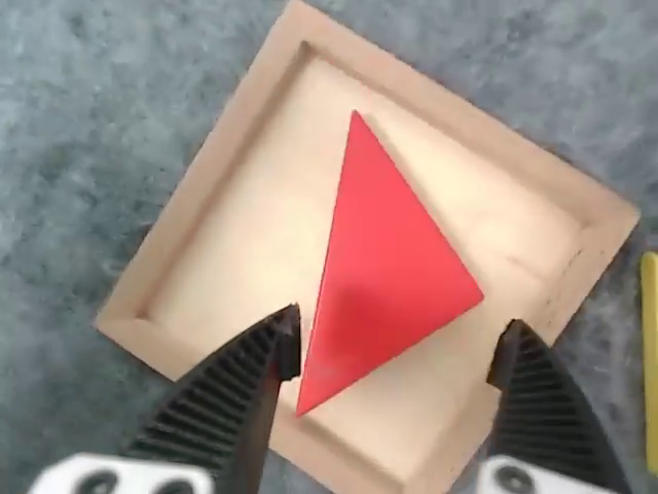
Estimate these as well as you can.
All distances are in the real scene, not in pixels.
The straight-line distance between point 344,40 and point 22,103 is 11.6 centimetres.
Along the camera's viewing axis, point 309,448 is 14.7 centimetres out.
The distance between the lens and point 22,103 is 16.7 centimetres.
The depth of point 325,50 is 14.9 centimetres.
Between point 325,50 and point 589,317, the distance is 11.8 centimetres.
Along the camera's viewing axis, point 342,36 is 14.8 centimetres out.
